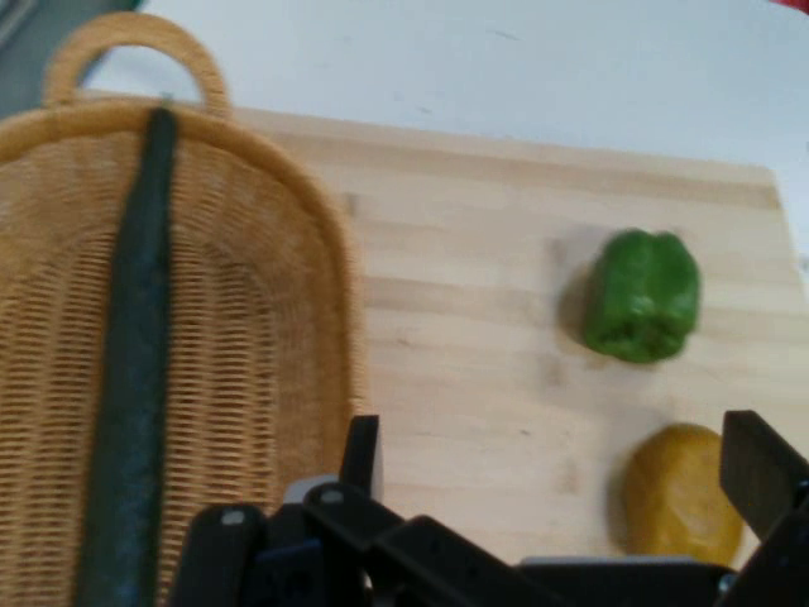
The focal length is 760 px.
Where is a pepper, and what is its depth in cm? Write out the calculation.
Pixel: (642, 294)
Edges: (632, 361), (655, 233)
Size in pixels = √((655 − 632)² + (361 − 233)²) = 130 px
True size ≈ 8.7 cm
Depth = focal length × true size / size in pixels = 760 × 8.7 / 130 = 50.9 cm
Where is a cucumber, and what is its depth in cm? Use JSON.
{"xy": [133, 367], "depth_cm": 40.5}
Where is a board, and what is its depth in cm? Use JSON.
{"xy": [479, 367], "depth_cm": 50.7}
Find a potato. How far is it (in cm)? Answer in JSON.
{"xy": [678, 495], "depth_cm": 42.8}
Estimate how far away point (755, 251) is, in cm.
59.5
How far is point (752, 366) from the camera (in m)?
0.540
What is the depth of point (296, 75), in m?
0.614
